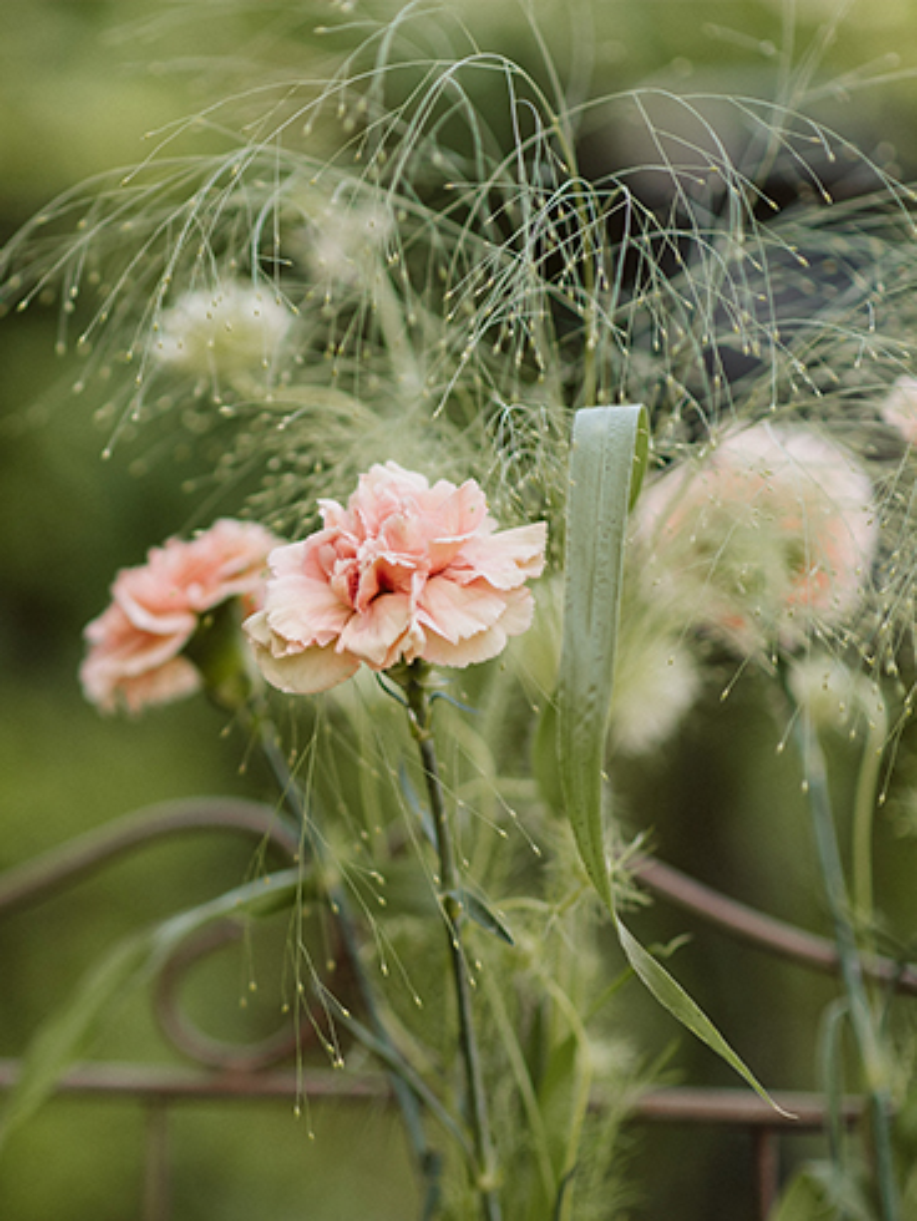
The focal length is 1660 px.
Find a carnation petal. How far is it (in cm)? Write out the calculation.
Pixel: (297, 664)
Edges: (242, 626), (342, 681)
Size in the image = √((342 − 242)² + (681 − 626)²) = 114 px
True size ≈ 2.3 cm
Distance = focal length × true size ÷ size in the image = 1660 × 2.3 ÷ 114 = 33.5 cm
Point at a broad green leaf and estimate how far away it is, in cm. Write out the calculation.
Pixel: (594, 671)
Edges: (579, 412), (773, 1105)
Size in the image = √((773 − 579)² + (1105 − 412)²) = 720 px
True size ≈ 14.4 cm
Distance = focal length × true size ÷ size in the image = 1660 × 14.4 ÷ 720 = 33.2 cm
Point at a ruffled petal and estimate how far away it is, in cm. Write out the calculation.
Pixel: (504, 556)
Edges: (452, 571), (544, 544)
Size in the image = √((544 − 452)² + (571 − 544)²) = 96 px
True size ≈ 2.0 cm
Distance = focal length × true size ÷ size in the image = 1660 × 2.0 ÷ 96 = 34.6 cm
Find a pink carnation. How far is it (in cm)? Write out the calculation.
Pixel: (394, 584)
Edges: (247, 631), (544, 532)
Size in the image = √((544 − 247)² + (631 − 532)²) = 313 px
True size ≈ 6.4 cm
Distance = focal length × true size ÷ size in the image = 1660 × 6.4 ÷ 313 = 33.9 cm
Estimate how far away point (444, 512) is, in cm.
34.2
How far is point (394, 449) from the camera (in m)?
0.428
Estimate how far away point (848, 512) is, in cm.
40.6
